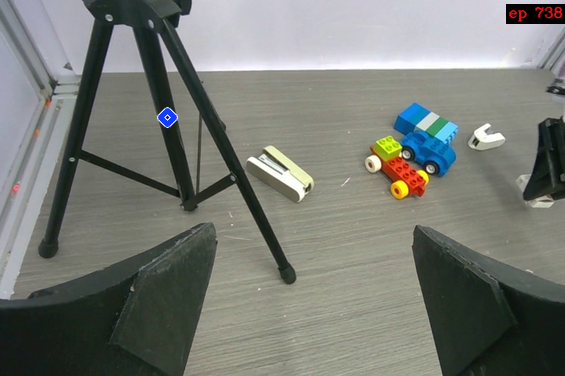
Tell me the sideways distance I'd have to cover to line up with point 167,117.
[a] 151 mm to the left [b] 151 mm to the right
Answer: a
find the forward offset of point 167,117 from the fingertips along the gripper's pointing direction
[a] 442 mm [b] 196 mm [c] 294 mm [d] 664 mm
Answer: b
